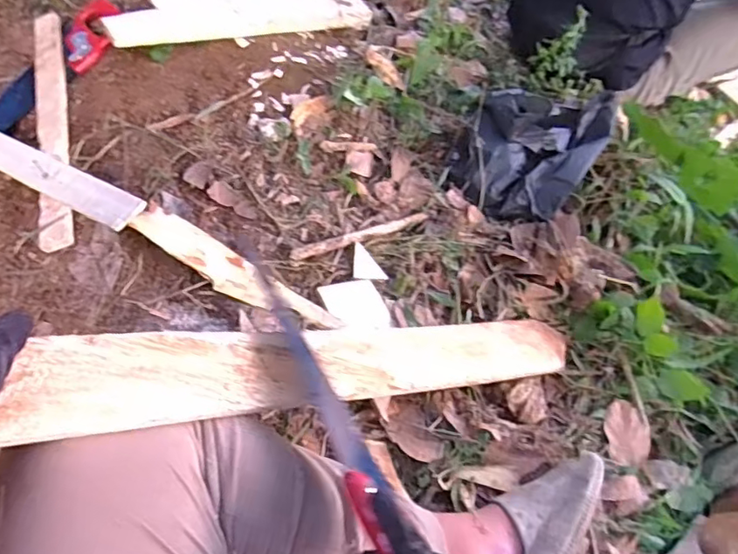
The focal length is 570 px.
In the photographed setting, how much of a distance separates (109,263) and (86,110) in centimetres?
29.4

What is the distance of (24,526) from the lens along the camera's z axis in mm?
399

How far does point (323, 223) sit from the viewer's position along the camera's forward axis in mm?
882

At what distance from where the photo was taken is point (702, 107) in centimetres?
184.9

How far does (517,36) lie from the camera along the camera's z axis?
1.50m

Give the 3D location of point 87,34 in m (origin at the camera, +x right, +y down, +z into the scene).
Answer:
(-0.473, -0.408, 0.933)

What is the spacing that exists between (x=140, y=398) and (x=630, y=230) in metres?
0.96

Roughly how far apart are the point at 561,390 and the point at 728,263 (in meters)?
0.47

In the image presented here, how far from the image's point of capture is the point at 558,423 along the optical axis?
837 millimetres

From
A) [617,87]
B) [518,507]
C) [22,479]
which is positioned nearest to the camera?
[22,479]

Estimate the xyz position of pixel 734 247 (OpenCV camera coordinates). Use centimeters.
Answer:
(69.7, -5.6, 112.9)

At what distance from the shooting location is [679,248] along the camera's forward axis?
1069 millimetres

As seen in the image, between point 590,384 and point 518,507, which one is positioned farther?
point 590,384

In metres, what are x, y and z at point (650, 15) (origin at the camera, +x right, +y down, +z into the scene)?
(0.633, -0.590, 1.321)

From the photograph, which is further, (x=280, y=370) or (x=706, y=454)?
(x=706, y=454)

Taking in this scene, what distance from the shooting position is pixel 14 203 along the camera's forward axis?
0.79 meters

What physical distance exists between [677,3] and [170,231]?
49.17 inches

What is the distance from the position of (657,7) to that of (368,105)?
78.3cm

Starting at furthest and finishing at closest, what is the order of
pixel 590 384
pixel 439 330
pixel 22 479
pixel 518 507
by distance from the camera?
pixel 590 384, pixel 439 330, pixel 518 507, pixel 22 479

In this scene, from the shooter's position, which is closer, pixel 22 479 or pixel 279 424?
pixel 22 479

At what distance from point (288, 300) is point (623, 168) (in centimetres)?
78.5

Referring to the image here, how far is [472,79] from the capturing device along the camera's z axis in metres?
1.27

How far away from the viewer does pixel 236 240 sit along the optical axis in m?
0.82
